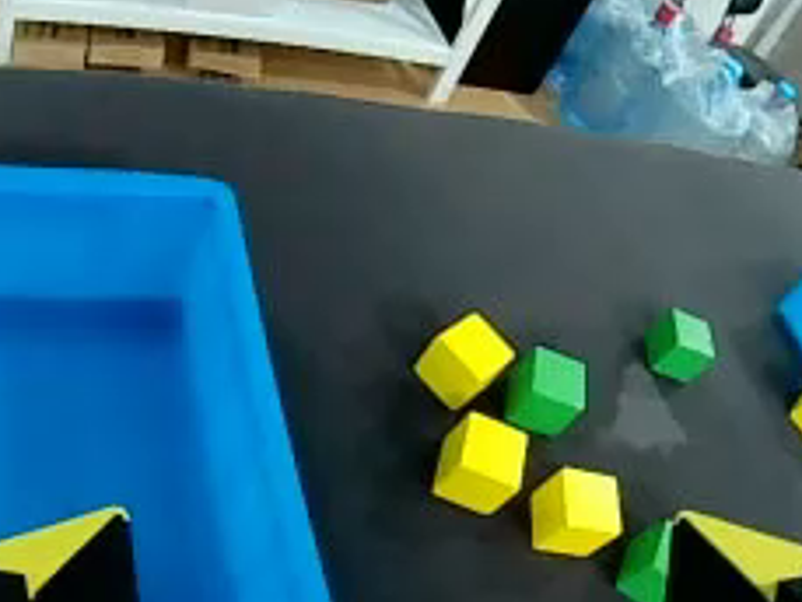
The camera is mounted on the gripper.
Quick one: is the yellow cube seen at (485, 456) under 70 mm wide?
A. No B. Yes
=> B.
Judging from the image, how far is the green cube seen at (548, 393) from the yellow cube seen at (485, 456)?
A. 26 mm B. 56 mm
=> B.
